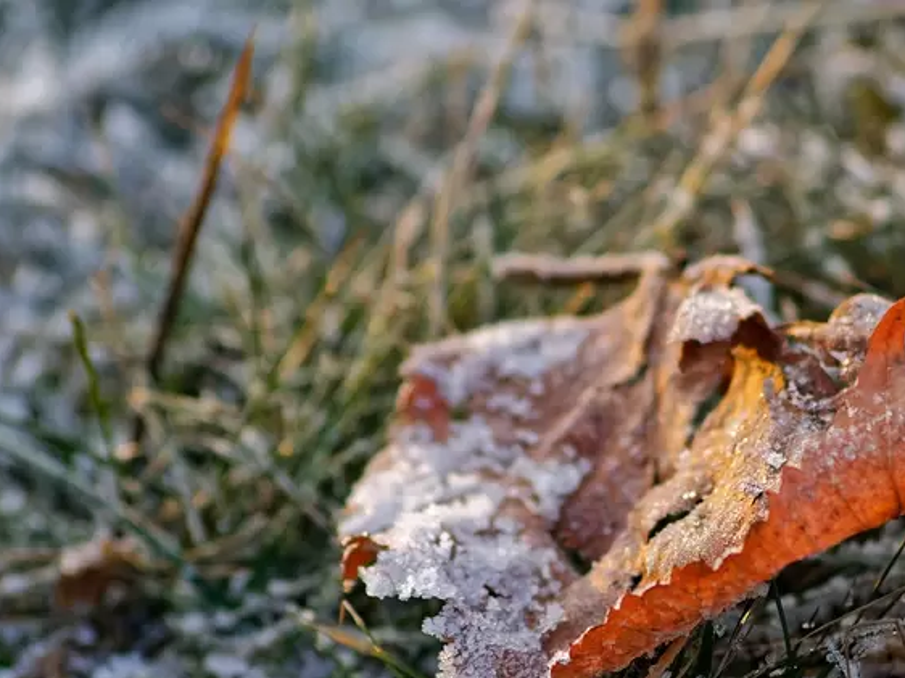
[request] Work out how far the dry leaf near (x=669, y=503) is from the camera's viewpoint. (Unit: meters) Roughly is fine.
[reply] Around 0.15 m.
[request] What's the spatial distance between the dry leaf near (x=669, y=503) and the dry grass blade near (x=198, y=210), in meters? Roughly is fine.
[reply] Estimated: 0.07 m.
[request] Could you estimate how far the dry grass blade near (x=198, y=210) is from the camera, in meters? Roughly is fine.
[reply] 0.19 m, roughly.
